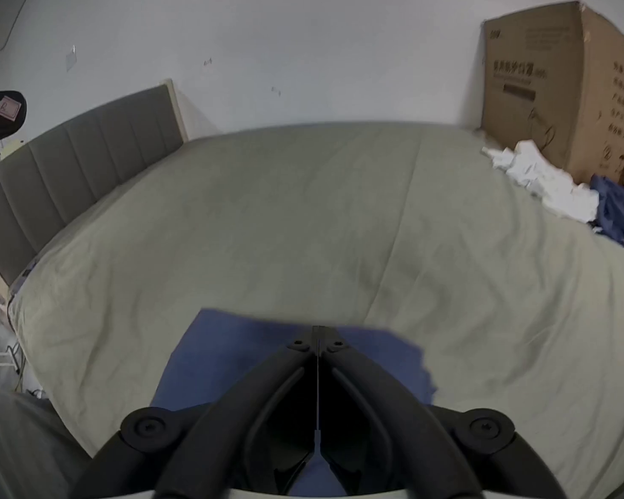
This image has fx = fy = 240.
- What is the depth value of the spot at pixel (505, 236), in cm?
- Somewhere near 29.4 centimeters.
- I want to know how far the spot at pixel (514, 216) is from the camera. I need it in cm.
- Depth: 32.4 centimeters.
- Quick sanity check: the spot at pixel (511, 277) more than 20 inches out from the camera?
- No.
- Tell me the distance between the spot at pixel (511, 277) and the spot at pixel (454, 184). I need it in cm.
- About 25.7 centimeters apart.
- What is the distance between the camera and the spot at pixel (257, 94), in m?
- 0.952 meters, roughly.
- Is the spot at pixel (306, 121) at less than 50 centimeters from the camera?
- No.
